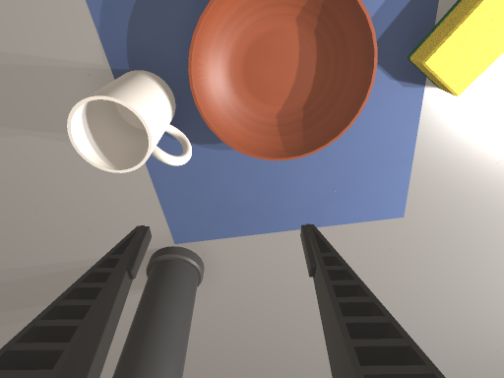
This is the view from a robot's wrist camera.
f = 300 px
Q: The surface at [388, 74] to the bowl at [281, 73], how far?
A: 12.1cm.
Q: Give the depth of the sponge at [462, 45] relative to the camera.
A: 29.3cm.
Q: From where this photo was taken, how far away is the surface at [388, 74]?
A: 34.2cm.
